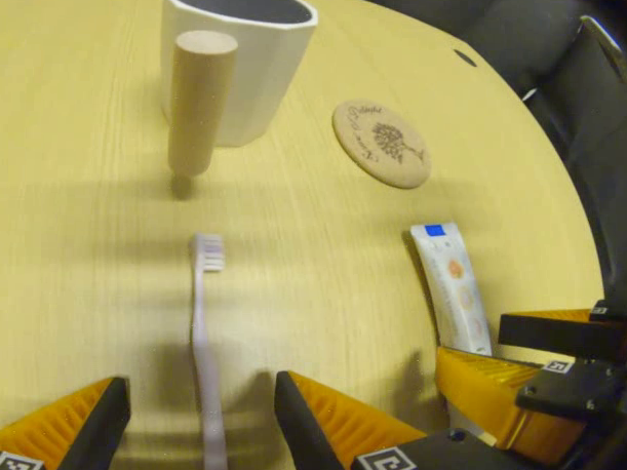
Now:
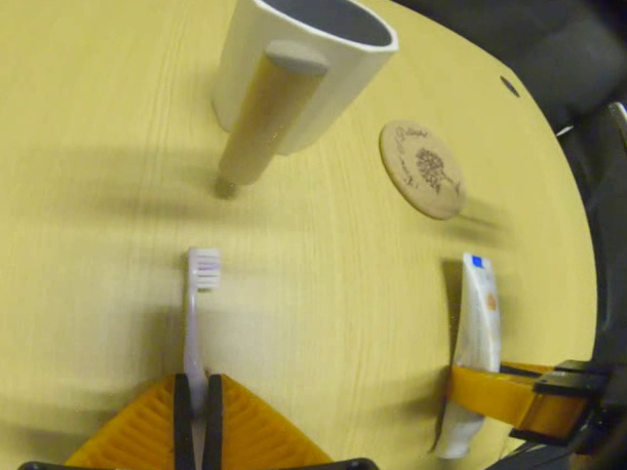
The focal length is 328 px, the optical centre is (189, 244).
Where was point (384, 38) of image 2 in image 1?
[303, 16]
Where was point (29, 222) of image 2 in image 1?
[1, 237]
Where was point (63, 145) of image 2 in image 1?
[26, 163]
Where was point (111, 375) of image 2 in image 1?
[92, 375]
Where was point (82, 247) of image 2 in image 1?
[51, 255]
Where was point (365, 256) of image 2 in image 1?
[333, 232]
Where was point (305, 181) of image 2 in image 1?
[260, 168]
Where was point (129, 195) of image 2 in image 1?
[91, 201]
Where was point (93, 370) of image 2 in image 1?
[75, 372]
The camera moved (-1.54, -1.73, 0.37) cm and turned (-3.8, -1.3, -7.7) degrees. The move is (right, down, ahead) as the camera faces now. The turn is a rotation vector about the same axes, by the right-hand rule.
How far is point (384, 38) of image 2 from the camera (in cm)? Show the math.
In image 1: (303, 16)
Lens distortion: too large to triangulate
Depth ≈ 11.6 cm
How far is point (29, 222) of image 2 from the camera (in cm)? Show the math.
In image 1: (1, 237)
Lens distortion: too large to triangulate
Depth ≈ 17.6 cm
